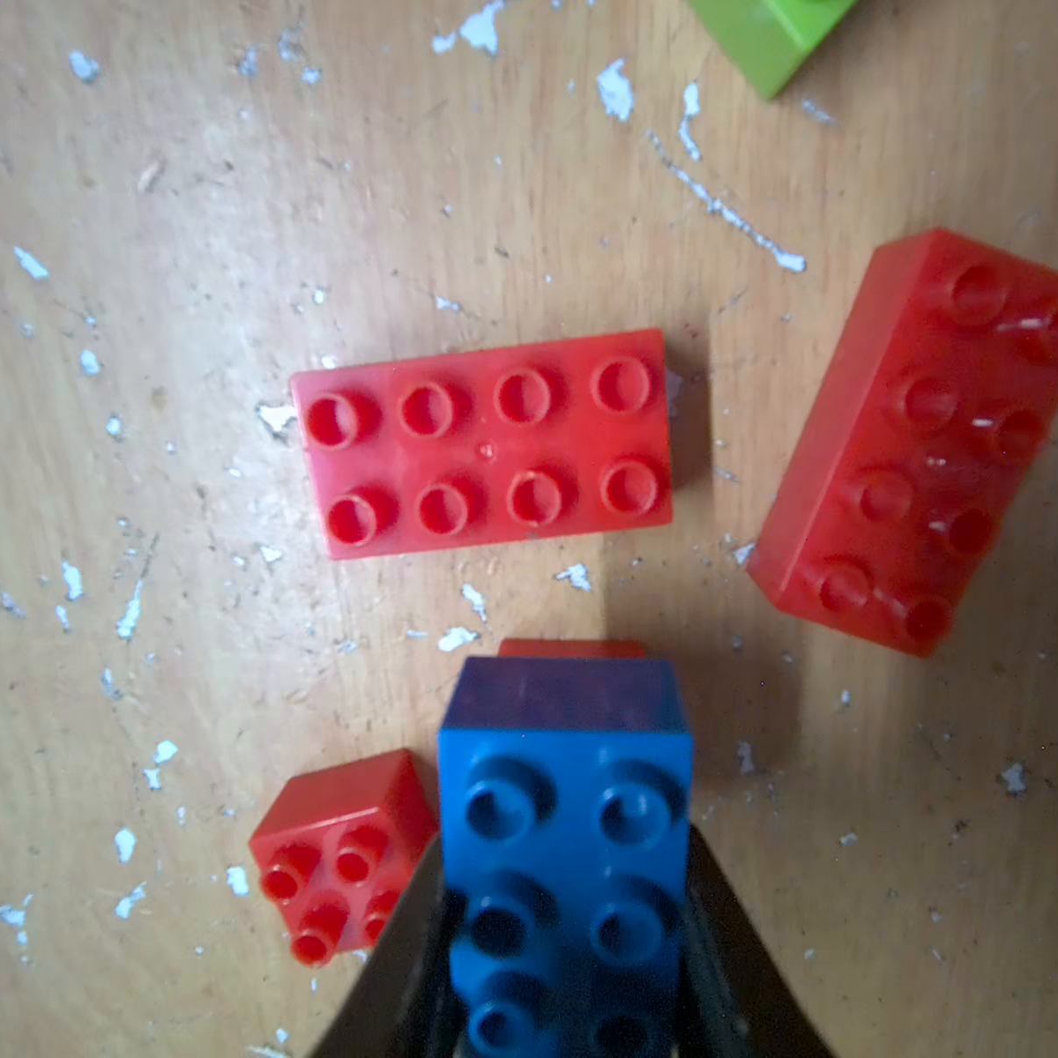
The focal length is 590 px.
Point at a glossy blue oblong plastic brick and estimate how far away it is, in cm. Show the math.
Location: (566, 740)
Edge pixels: (445, 857), (686, 857)
Size in the image = 686 − 445 = 241 px
True size ≈ 3.1 cm
Distance from the camera = focal length × true size / size in the image = 590 × 3.1 / 241 = 7.6 cm
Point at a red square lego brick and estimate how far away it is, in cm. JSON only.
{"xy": [972, 332], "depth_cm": 9.3}
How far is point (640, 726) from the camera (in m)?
0.07
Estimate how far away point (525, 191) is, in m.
0.11
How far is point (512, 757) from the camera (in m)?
0.07
